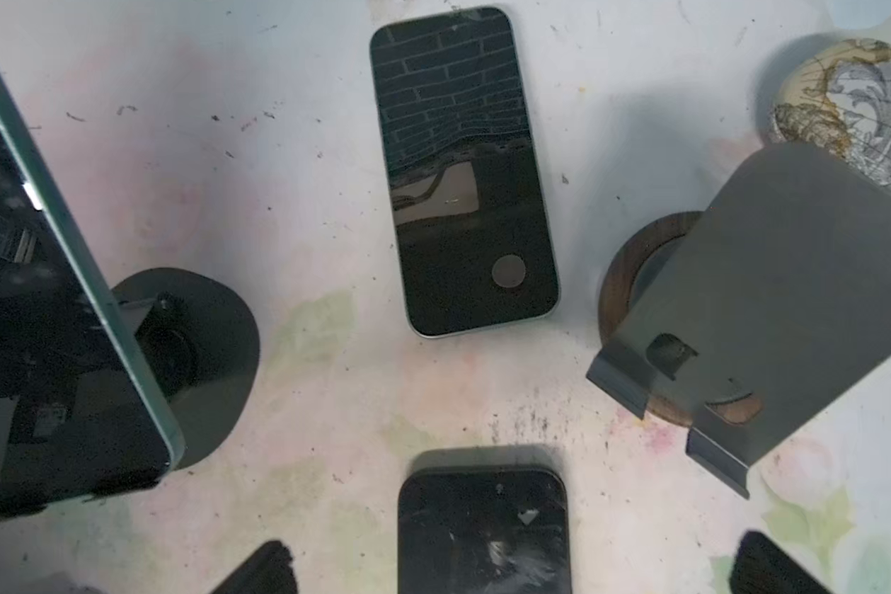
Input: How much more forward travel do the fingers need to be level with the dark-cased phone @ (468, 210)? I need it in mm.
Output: Projected onto the approach axis, the distance from the fingertips to the dark-cased phone @ (468, 210) comes to 157 millimeters.
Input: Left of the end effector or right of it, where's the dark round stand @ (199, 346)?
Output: The dark round stand @ (199, 346) lies to the gripper's left.
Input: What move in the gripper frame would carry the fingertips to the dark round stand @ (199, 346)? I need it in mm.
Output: In the end effector's own frame, reaching the dark round stand @ (199, 346) takes a move of 138 millimeters to the left, 34 millimeters down and 124 millimeters forward.
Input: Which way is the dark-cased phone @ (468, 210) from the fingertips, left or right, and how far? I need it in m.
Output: The left-right offset of the dark-cased phone @ (468, 210) with respect to the end effector is 0.015 meters to the left.
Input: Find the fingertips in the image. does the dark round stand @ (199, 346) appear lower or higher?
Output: The dark round stand @ (199, 346) is higher in the image.
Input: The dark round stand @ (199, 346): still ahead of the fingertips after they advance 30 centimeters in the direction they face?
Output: No
